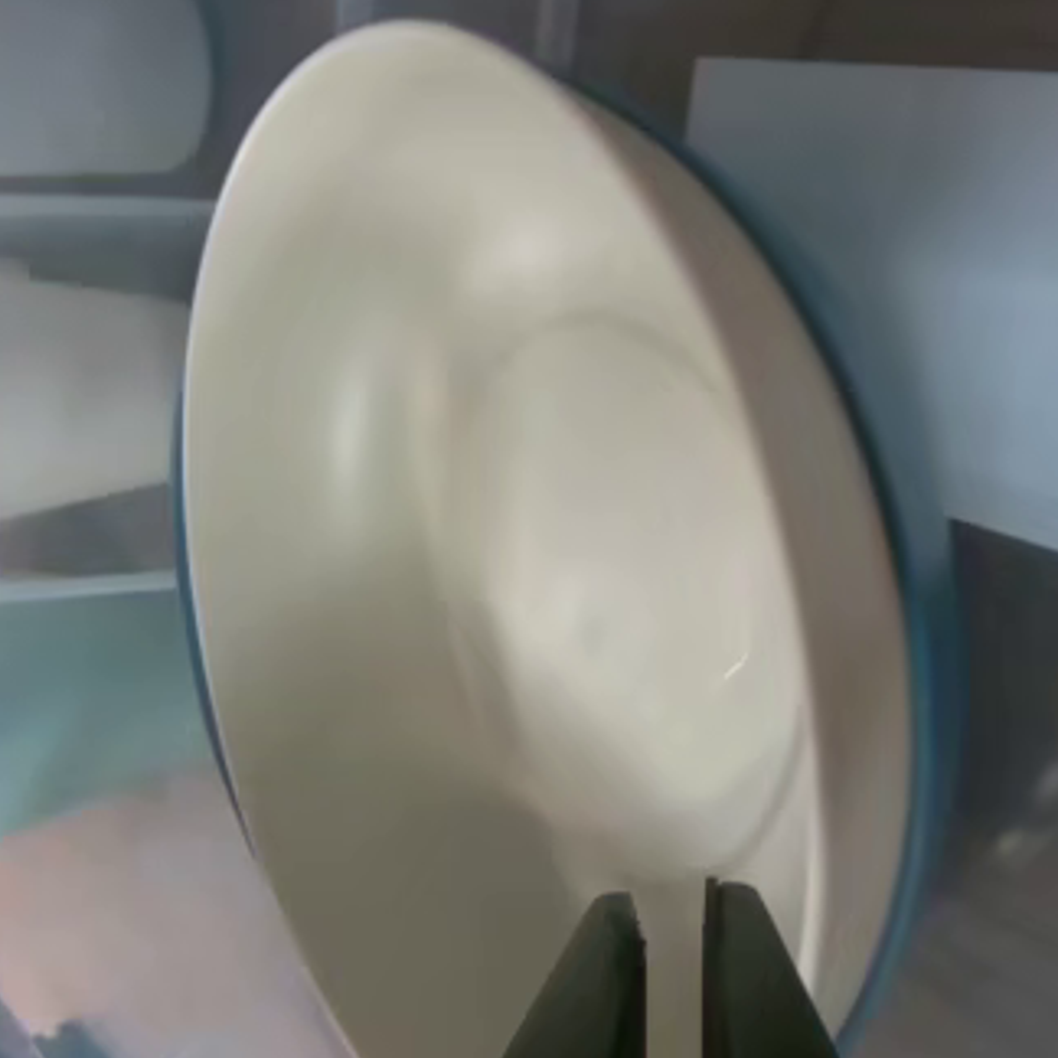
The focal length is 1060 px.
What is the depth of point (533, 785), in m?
0.252
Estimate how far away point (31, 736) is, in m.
0.322
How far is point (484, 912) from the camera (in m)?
0.236
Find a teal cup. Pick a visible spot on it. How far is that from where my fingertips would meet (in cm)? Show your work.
Where the fingertips would meet: pixel (644, 946), depth ≈ 9.5 cm
Teal cup: pixel (50, 693), depth ≈ 32.7 cm
Forward = object depth - fingertip depth = 32.7 - 9.5 = 23.2 cm
Right of the fingertips ≈ -18.5 cm
Down from the fingertips ≈ 0.7 cm
Total distance = √(forward² + right² + down²) = √(23.2² + (-18.5)² + 0.7²) = 29.7 cm
